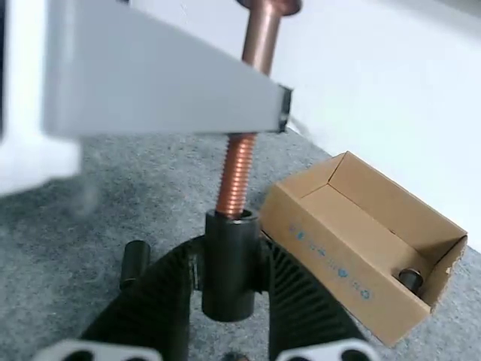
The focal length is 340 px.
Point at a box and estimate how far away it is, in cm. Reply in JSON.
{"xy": [356, 229], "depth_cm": 36.6}
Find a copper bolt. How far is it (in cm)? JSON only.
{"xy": [266, 11], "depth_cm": 10.0}
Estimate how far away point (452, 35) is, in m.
0.374
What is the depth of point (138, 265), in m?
0.228
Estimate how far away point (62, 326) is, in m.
0.196
